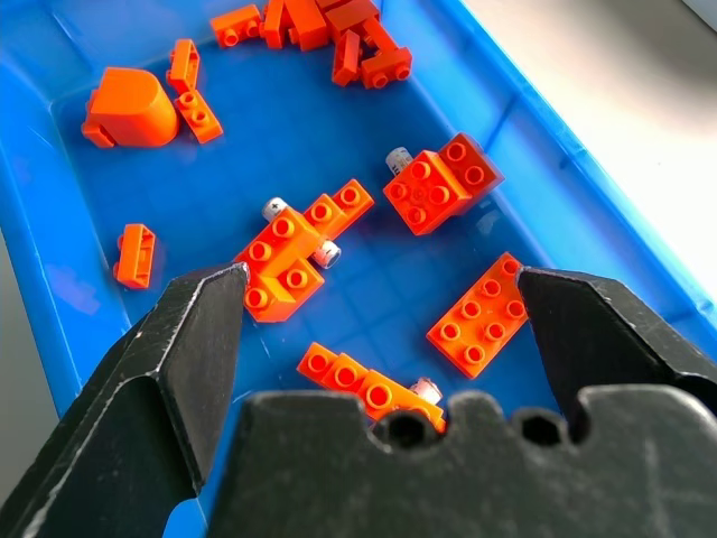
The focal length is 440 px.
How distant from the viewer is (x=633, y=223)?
0.160 m

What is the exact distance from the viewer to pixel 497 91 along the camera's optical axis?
0.629ft

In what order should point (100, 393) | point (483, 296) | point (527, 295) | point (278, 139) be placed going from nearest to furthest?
point (100, 393) → point (527, 295) → point (483, 296) → point (278, 139)

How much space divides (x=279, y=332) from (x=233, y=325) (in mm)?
109

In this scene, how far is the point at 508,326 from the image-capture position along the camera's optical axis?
0.192 m

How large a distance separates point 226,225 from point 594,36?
0.834 ft

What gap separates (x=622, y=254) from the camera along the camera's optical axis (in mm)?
167

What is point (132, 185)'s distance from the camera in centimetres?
22.9

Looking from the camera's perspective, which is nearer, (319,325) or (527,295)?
(527,295)

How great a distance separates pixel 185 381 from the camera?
2.54 inches

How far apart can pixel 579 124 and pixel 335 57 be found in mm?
143

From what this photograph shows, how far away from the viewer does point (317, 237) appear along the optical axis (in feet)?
0.657

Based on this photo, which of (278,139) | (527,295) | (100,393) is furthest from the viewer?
(278,139)

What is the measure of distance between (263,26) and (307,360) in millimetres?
194

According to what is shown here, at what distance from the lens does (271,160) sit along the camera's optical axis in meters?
0.237

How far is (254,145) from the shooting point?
0.789 ft

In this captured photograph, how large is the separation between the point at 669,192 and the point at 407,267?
0.149 metres

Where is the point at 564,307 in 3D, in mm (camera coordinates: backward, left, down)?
(-82, -40, 7)

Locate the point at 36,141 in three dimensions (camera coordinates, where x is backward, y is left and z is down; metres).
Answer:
(-0.213, 0.154, -0.062)

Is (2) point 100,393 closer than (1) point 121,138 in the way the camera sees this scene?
Yes

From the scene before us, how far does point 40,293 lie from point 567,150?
0.673 ft

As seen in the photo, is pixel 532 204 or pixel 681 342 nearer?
pixel 681 342

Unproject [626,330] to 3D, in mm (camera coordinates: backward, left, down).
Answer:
(-66, -41, 9)
